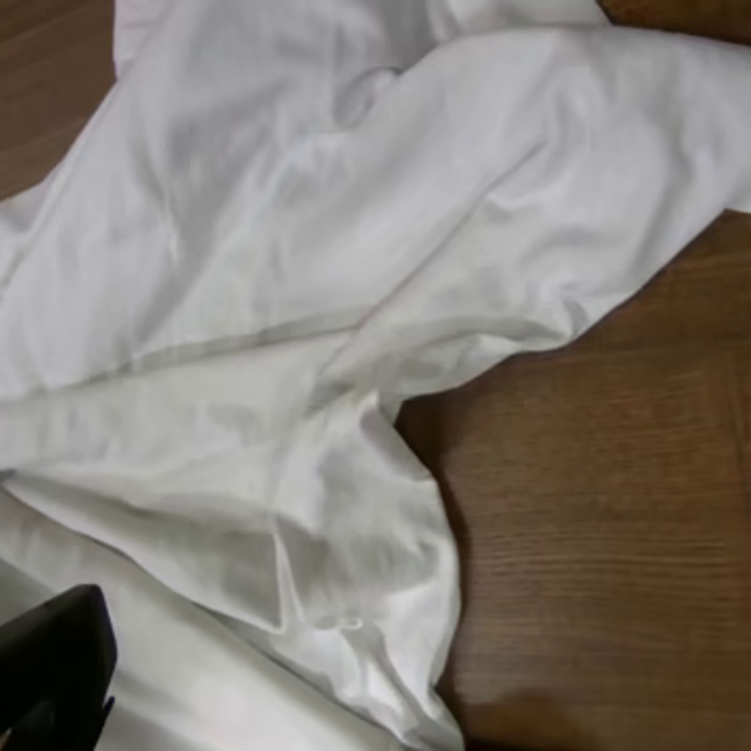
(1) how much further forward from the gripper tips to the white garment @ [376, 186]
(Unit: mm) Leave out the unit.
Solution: 182
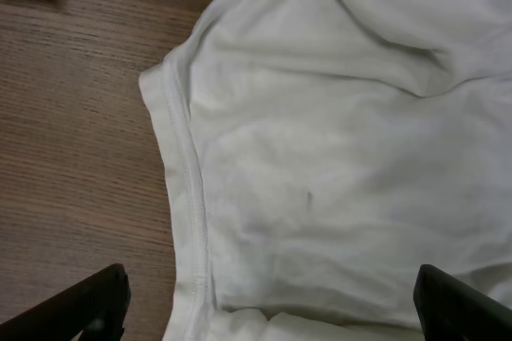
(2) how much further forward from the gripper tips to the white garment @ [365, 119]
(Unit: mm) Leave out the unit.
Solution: 109
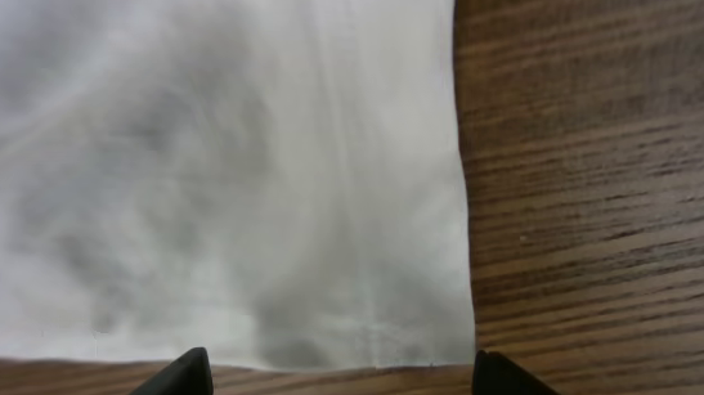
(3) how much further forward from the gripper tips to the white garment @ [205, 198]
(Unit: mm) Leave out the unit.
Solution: 20
